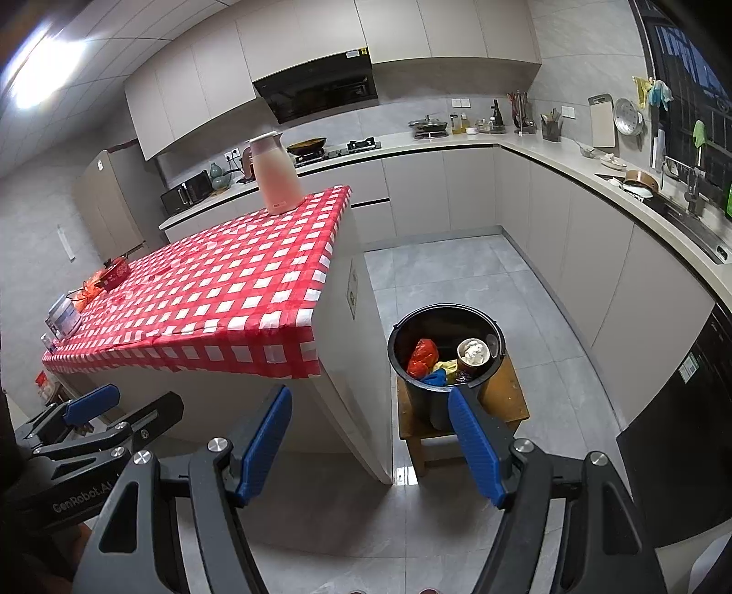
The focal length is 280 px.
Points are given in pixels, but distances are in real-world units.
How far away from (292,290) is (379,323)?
2.581ft

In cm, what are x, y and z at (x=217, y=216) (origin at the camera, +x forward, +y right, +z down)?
(201.0, -126.6, -83.0)

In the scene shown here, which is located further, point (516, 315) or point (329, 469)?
point (516, 315)

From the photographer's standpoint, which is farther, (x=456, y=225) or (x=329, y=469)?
(x=456, y=225)

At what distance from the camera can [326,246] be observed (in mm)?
554

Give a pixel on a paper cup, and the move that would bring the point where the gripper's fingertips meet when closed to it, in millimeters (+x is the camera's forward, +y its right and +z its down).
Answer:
(474,353), offset (460, 234, 49)

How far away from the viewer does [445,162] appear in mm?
1725

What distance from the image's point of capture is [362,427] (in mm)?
637

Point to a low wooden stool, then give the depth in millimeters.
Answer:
(508, 402), 654 millimeters

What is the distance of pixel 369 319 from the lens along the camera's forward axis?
0.966 meters

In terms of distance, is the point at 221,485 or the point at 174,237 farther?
the point at 174,237

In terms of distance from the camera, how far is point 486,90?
5.469 feet

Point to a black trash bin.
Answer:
(419, 398)

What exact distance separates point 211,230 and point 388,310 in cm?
109.2

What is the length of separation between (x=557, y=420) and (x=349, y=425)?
3.068 feet

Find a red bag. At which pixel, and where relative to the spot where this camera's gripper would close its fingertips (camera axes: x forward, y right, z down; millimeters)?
[423,357], offset (512, 128, 62)

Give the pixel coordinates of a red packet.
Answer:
(108,274)

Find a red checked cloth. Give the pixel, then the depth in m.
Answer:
(220, 293), 0.503 m

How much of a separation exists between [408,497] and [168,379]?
965 mm

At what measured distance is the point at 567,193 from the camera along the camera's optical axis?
972mm

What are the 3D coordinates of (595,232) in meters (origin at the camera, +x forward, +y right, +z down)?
(0.844, 0.947, -0.343)

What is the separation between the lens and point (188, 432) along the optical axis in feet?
3.703

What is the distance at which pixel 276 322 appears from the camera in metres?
0.387
